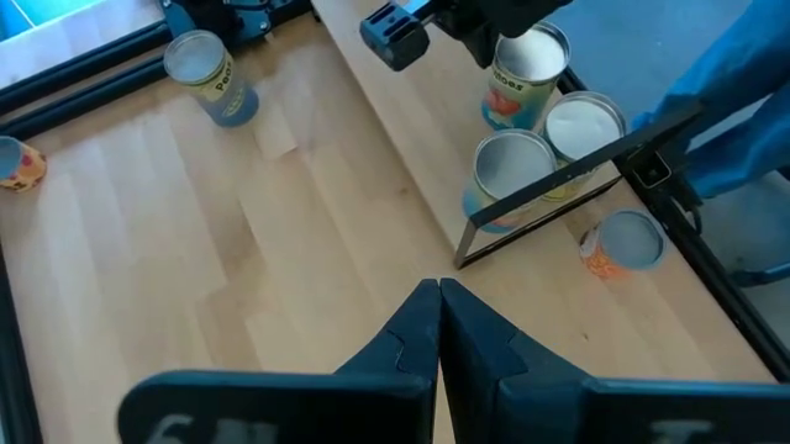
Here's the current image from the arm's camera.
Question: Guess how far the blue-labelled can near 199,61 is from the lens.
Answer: 0.437 meters

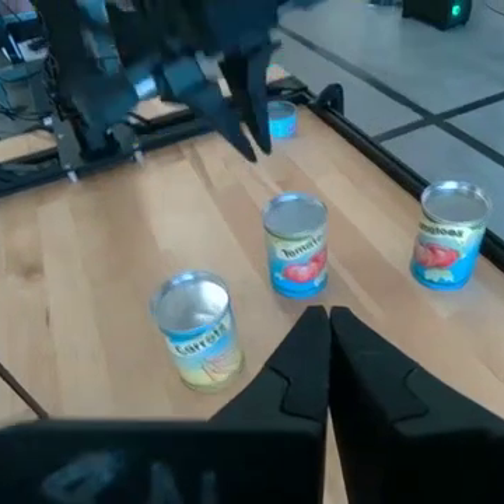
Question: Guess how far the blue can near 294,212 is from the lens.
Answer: 0.463 meters

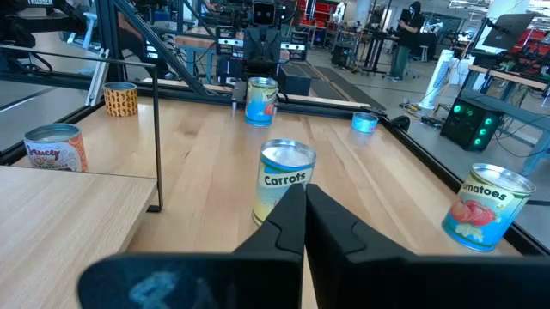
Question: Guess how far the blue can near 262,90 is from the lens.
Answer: 0.617 meters

